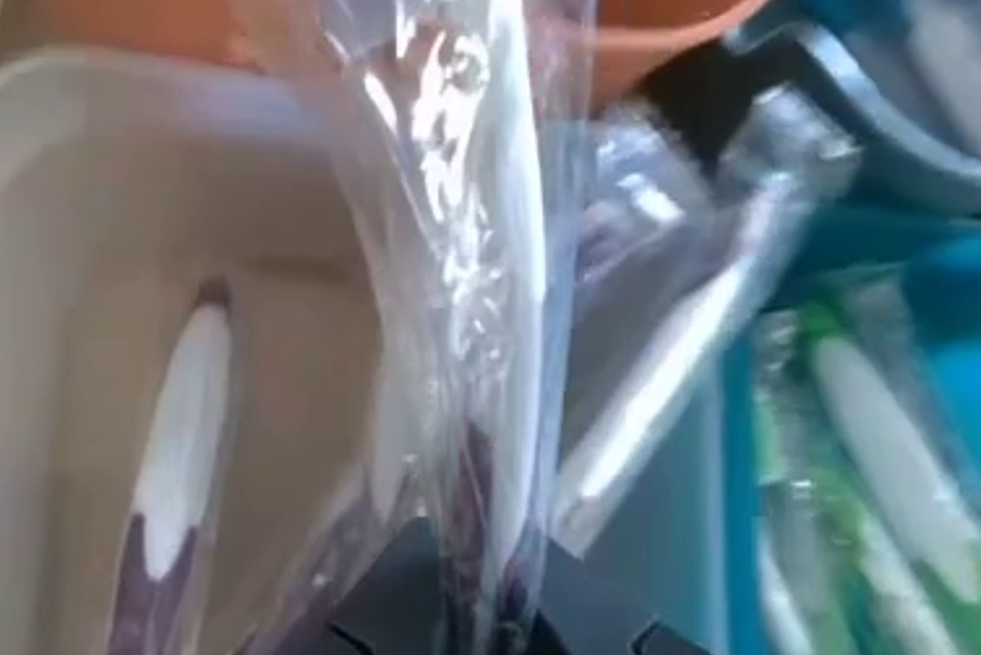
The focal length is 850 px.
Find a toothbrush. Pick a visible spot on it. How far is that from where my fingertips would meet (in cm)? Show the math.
Where the fingertips would meet: pixel (474, 545), depth ≈ 10.9 cm
Toothbrush: pixel (176, 491), depth ≈ 15.7 cm
Ahead = object depth - fingertip depth = 15.7 - 10.9 = 4.8 cm
Right of the fingertips ≈ -5.1 cm
Down from the fingertips ≈ -0.2 cm
Straight-line distance = √(ahead² + right² + down²) = √(4.8² + (-5.1)² + (-0.2)²) = 7.0 cm
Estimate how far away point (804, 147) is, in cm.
14.4
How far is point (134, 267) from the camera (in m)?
0.190
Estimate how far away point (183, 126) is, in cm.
14.3
